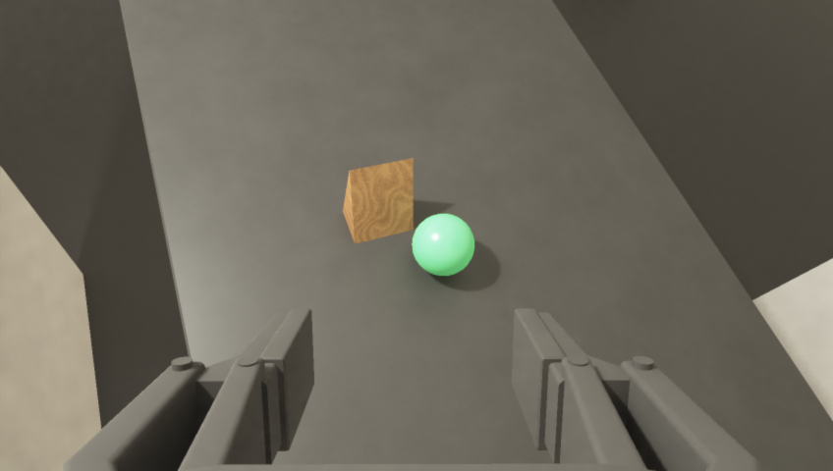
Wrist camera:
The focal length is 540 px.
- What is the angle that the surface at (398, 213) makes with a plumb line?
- about 29°
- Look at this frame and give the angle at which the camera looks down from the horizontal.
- about 58°
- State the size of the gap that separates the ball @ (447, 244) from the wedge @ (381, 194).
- about 2 cm
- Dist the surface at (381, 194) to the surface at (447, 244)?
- about 8 cm
